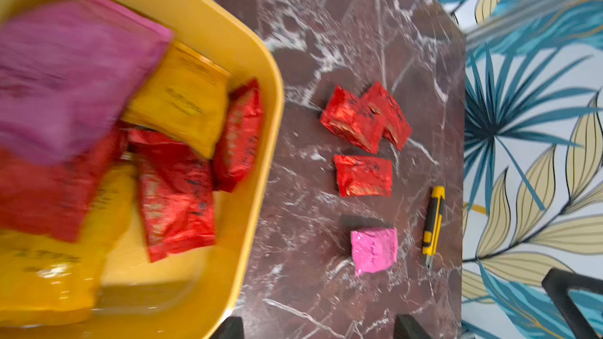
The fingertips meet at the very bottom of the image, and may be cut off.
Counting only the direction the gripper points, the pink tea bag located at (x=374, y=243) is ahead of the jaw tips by 207 mm.
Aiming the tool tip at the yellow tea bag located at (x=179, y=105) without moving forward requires 99 mm to the left and 56 mm up.
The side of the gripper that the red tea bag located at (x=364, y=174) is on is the right.
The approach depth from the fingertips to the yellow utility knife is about 336 mm.
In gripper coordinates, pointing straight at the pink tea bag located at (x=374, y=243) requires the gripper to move down.
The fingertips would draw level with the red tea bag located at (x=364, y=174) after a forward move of 257 mm.
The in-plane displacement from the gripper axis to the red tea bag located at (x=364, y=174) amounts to 66 mm to the right and 57 mm down.
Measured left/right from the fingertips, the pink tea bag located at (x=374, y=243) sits 78 mm to the right.
